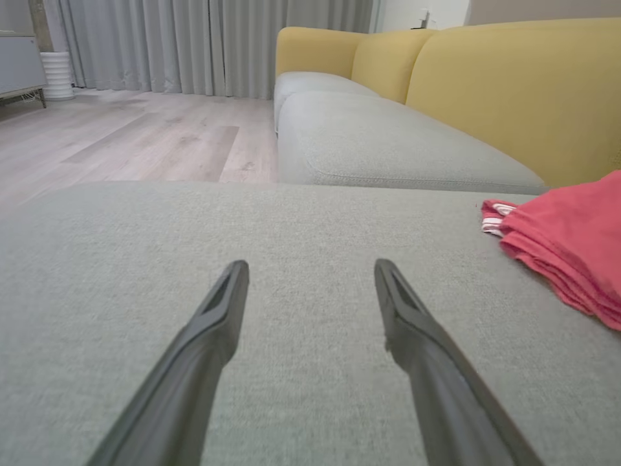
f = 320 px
Between the point at (215,21) and the yellow backrest at (544,83), which is nearer the lens? The yellow backrest at (544,83)
Say the depth of the point at (288,270). 24.1 cm
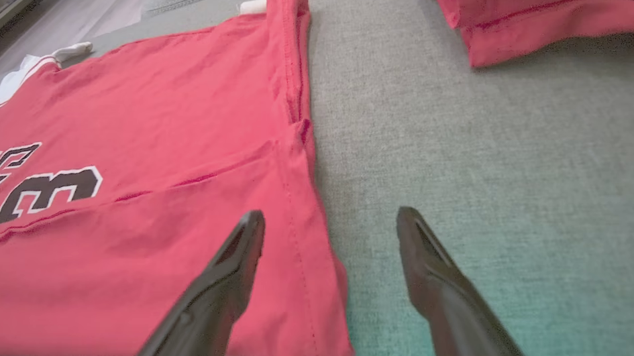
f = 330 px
Between the point at (245,245) and the point at (278,9), which is nearer the lens? The point at (245,245)
Say the depth of the point at (590,68). 15.0 cm
